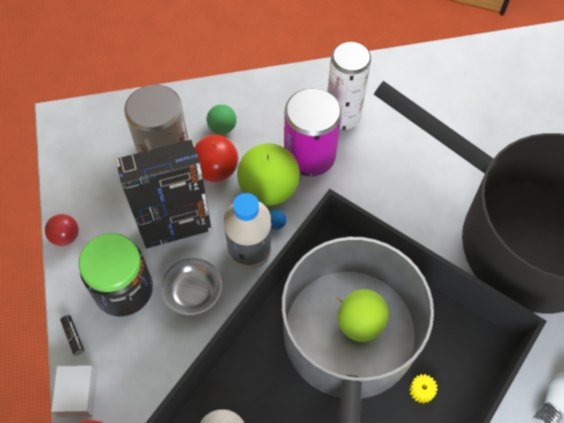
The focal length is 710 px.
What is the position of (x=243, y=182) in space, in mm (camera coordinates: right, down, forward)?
(-50, -37, 922)

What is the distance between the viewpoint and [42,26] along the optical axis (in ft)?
6.83

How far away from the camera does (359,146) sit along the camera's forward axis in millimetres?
1014

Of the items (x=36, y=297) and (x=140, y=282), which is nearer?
(x=140, y=282)

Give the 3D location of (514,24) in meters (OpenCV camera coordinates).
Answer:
(0.686, -0.554, 2.102)

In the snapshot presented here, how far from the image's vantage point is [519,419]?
2.748 ft

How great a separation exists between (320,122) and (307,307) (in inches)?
9.21

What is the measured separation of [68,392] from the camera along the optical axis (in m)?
0.82

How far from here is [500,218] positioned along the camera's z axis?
95.7cm

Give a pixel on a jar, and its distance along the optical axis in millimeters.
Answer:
(115,274), 815 millimeters

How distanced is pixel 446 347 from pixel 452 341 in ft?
0.04

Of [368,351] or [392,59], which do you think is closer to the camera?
[368,351]

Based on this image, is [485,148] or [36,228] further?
[36,228]

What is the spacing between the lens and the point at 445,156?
100.7 cm

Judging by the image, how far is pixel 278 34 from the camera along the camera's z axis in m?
2.08

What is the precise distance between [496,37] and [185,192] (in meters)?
0.58

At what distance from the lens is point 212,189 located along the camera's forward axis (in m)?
0.98

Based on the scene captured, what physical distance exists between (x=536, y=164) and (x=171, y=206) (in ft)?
1.58

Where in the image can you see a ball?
(221, 119)
